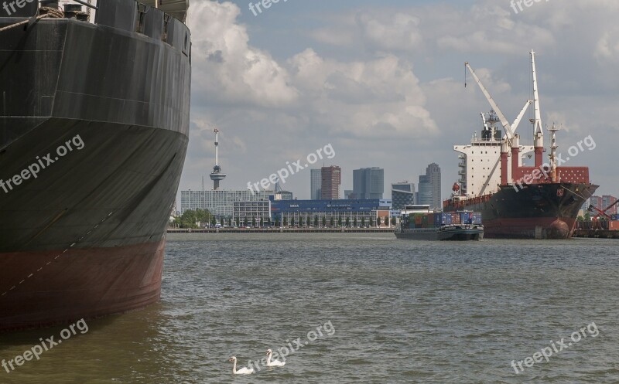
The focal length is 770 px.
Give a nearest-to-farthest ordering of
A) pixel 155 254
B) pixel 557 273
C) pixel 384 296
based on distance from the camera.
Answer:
1. pixel 155 254
2. pixel 384 296
3. pixel 557 273

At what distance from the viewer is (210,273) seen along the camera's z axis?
39531 mm

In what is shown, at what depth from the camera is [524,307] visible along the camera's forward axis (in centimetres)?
2498

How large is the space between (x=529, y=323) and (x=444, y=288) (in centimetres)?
1016

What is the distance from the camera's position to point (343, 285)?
33.0 metres

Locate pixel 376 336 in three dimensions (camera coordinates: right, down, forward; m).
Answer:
(1.66, 3.58, 19.05)

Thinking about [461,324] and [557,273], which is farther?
[557,273]

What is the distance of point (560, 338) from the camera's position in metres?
18.9

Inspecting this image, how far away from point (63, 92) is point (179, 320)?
9.15 meters

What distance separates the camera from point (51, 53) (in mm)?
13703

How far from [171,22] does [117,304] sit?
271 inches

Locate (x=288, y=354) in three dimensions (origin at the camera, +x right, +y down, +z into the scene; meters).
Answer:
(-0.45, 3.53, 16.72)

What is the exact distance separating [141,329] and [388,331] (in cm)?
626

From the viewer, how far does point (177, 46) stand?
18.1 metres

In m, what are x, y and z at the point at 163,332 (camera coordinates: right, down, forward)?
(-3.57, 3.44, 18.81)

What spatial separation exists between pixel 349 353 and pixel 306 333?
2.80 metres

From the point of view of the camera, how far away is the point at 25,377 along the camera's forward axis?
13.8 metres

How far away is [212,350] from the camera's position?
665 inches

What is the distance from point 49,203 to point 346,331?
8471 millimetres

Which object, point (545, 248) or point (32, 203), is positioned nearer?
point (32, 203)

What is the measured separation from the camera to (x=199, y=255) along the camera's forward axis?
6412 cm

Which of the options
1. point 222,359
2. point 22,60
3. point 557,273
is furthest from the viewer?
point 557,273

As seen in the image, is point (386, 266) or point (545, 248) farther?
point (545, 248)
